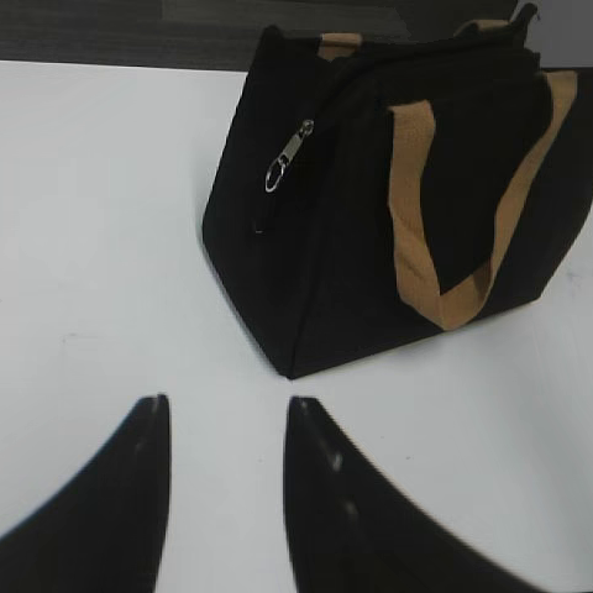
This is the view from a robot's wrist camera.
> Forward gap along the gripper's axis between gripper tips and the bag at (420, 209)? Reply in plain English.
21.7 cm ahead.
> Do you need to move left to be aligned with the bag at (420, 209)?
No.
